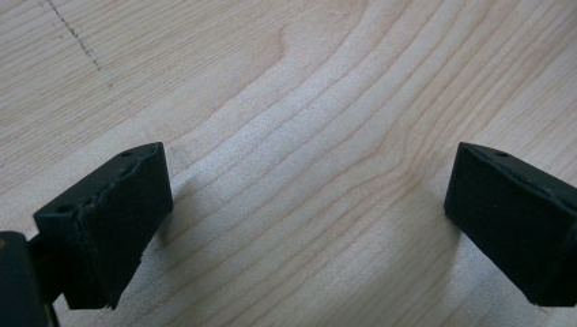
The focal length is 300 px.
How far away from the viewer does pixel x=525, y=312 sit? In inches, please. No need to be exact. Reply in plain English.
From the lens, pixel x=525, y=312 is about 3 in away.
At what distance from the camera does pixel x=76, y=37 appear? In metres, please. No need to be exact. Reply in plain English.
The distance from the camera to pixel x=76, y=37 is 0.12 m.
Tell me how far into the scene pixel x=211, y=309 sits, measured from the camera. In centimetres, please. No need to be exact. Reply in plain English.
Pixel x=211, y=309 is at a depth of 9 cm.
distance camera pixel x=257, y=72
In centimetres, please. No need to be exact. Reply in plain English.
From the lens, pixel x=257, y=72 is about 12 cm away.
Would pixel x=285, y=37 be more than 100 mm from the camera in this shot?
yes
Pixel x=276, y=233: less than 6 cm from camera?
no
